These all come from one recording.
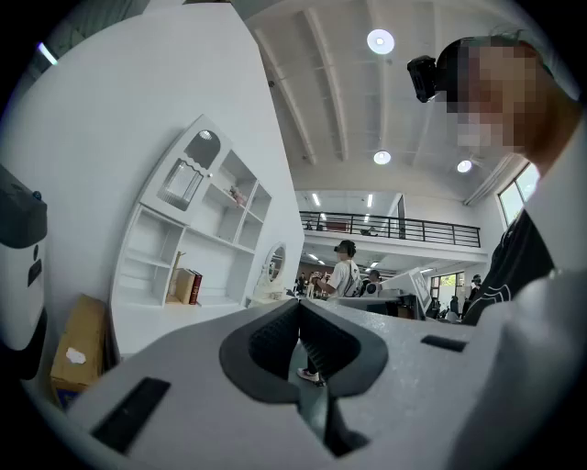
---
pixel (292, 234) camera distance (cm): 269
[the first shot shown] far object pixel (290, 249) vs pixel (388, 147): pixel (388, 147)
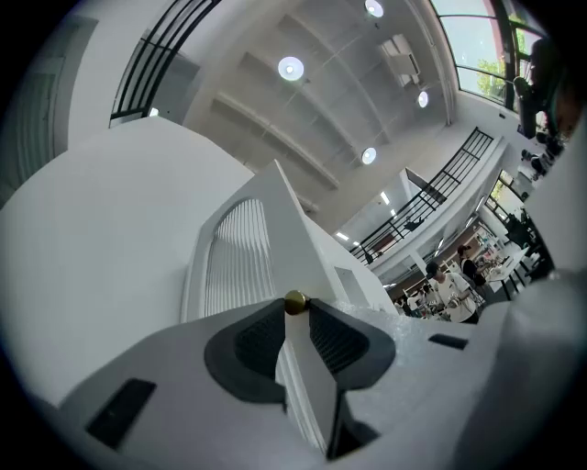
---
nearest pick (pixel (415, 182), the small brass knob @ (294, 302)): small brass knob @ (294, 302)
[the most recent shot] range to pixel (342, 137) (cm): 423
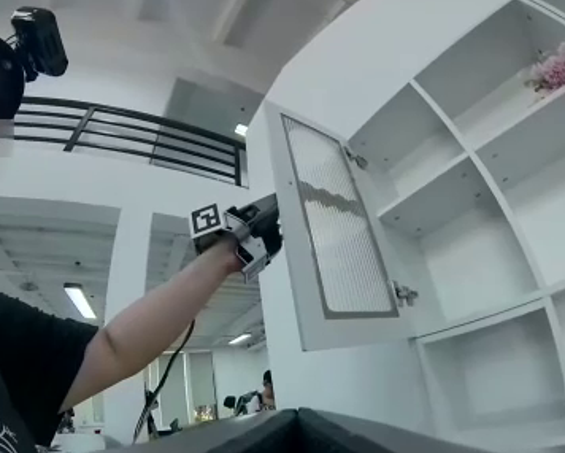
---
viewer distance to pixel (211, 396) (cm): 467
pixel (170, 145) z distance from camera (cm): 225
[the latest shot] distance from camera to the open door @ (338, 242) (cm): 46
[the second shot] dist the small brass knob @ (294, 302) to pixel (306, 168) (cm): 549
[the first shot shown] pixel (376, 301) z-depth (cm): 15
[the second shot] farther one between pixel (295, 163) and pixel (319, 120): pixel (295, 163)
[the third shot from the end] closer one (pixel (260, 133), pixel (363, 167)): pixel (260, 133)
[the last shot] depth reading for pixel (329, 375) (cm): 89
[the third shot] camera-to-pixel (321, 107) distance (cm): 145
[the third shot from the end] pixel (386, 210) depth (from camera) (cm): 585
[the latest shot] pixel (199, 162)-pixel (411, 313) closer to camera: pixel (411, 313)
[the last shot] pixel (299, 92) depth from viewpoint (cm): 176
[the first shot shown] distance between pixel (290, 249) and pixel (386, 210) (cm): 561
